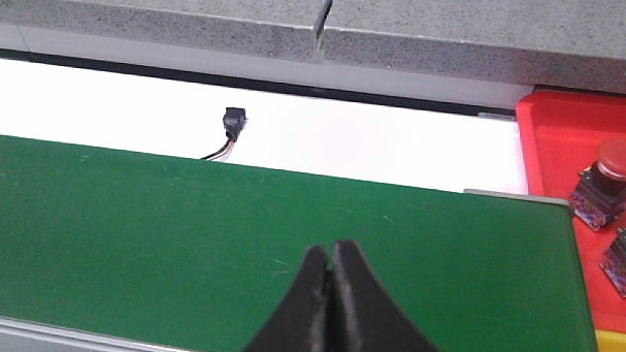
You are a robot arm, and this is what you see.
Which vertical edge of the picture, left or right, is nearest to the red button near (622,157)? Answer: Right
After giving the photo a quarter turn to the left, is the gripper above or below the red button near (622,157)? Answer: Below
